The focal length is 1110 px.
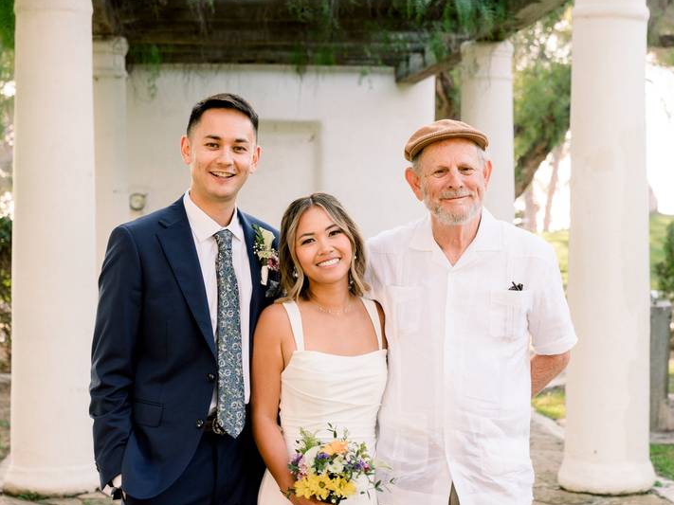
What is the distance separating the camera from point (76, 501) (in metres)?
6.87

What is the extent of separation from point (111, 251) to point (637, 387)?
4.51 metres

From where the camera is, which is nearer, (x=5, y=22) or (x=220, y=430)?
(x=220, y=430)

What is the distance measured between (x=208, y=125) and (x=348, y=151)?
9240mm

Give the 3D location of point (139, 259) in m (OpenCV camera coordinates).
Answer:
(-0.64, 0.02, 3.61)

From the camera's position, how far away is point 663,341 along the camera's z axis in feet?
32.4

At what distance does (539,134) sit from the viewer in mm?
15934

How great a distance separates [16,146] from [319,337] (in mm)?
4143

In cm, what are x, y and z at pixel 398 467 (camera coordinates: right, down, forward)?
(20, 70, 362)

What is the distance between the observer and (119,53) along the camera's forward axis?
34.0ft

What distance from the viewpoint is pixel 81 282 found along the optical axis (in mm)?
7090

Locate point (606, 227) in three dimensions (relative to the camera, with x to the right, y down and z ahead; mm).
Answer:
(1737, -159, 7118)

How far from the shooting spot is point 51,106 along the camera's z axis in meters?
6.99

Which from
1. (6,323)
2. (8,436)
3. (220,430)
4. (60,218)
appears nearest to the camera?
(220,430)

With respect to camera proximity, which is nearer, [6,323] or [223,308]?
[223,308]

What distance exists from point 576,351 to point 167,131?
666 centimetres

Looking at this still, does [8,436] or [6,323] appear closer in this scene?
[8,436]

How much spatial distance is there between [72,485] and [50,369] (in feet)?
2.45

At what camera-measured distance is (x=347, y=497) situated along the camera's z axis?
340 cm

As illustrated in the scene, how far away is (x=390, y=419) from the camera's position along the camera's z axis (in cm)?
364

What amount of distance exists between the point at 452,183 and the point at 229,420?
41.5 inches

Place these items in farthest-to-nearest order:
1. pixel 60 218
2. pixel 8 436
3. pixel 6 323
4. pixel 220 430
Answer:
1. pixel 6 323
2. pixel 8 436
3. pixel 60 218
4. pixel 220 430

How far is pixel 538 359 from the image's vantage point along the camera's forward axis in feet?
13.2
